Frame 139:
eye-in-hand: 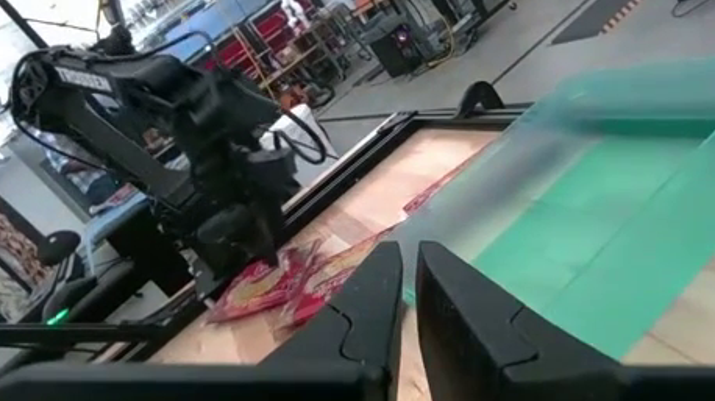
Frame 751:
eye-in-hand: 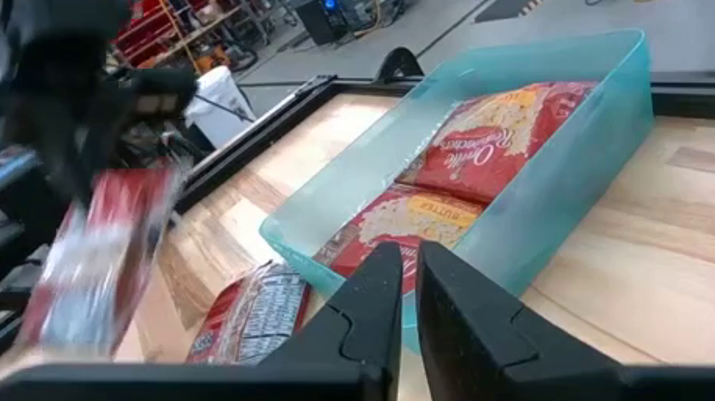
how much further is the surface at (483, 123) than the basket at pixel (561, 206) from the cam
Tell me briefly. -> Roughly 0.3 ft.
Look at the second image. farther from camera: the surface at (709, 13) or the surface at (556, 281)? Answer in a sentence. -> The surface at (709, 13) is the farther one.
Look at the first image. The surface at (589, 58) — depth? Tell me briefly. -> 10.0 ft from the camera.
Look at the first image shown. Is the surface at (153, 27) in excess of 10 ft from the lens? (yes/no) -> yes
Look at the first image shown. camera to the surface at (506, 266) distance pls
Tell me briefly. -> Roughly 1.4 ft.
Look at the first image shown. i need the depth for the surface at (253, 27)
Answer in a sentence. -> It's 16.9 ft away.
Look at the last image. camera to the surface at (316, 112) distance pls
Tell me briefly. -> About 2.6 ft.
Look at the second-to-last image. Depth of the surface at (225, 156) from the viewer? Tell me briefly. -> Roughly 1.9 ft from the viewpoint.
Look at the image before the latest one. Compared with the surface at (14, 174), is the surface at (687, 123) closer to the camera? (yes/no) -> yes
